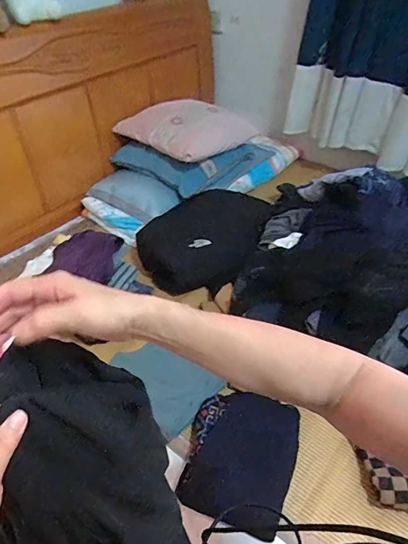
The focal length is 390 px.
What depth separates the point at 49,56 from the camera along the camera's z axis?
4.585ft

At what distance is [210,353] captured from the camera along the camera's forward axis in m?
0.355

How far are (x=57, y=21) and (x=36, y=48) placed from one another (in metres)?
0.108

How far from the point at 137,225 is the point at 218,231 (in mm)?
354

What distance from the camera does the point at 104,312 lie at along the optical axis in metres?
0.308

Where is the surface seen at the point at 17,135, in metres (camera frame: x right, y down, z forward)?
(-0.668, -0.479, 1.409)

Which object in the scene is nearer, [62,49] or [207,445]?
[207,445]

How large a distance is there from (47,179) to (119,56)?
535mm

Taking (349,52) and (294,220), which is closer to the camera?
(294,220)

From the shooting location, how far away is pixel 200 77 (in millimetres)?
1964

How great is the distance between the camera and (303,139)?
5.843 ft

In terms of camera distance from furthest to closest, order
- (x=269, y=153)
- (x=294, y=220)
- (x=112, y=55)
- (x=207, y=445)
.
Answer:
1. (x=269, y=153)
2. (x=112, y=55)
3. (x=294, y=220)
4. (x=207, y=445)

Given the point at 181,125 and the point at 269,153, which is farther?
the point at 269,153

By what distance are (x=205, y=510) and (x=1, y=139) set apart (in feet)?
4.416

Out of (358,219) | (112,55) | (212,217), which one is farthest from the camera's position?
(112,55)

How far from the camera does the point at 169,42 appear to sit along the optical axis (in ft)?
5.305

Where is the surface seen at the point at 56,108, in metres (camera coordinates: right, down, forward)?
(-0.554, -0.600, 1.497)

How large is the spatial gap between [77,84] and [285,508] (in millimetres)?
1560

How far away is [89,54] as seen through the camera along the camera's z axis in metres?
1.474

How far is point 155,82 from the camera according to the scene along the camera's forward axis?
1.739 m

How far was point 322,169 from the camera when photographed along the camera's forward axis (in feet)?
6.469

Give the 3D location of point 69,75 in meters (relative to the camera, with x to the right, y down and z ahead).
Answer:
(-0.494, -0.705, 1.470)
